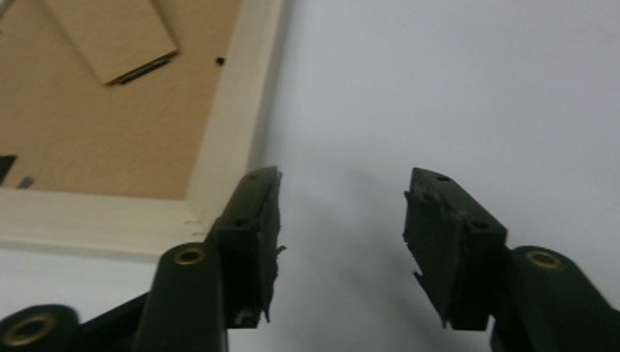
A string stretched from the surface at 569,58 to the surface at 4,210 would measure 28 cm.
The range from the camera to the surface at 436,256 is 8 cm.
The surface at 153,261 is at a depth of 15 cm.
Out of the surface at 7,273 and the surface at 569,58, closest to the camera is the surface at 7,273.
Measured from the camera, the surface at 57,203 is 15 cm away.
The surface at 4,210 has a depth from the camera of 15 cm.
